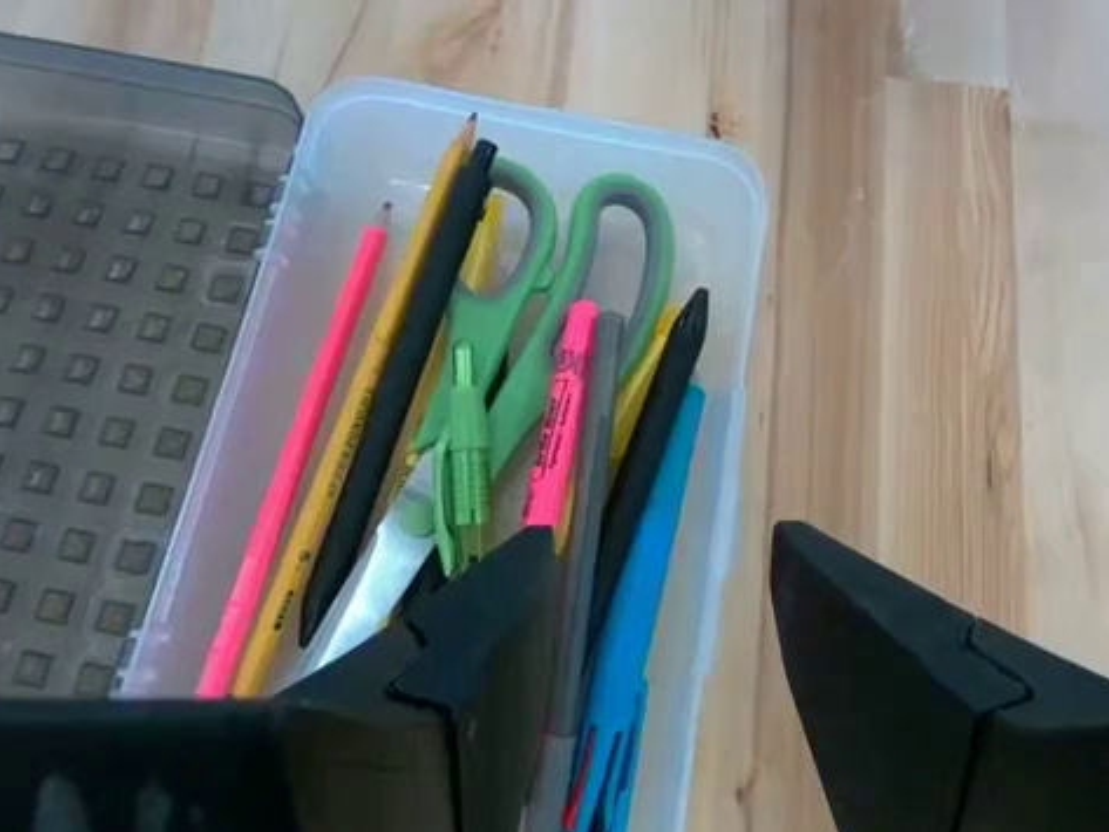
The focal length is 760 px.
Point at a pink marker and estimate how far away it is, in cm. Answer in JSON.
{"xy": [575, 352], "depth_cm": 20.7}
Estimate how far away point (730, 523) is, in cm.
21.8
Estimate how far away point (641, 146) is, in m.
0.22
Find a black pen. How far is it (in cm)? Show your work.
Position in the image: (383, 432)
Edge pixels: (313, 636), (488, 144)
Size in the image = √((488 − 313)² + (636 − 144)²) = 522 px
Actual size ≈ 14.3 cm
Depth = focal length × actual size ÷ size in the image = 760 × 14.3 ÷ 522 = 20.8 cm
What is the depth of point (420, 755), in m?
0.05
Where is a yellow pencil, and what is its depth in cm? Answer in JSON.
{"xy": [294, 570], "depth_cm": 20.1}
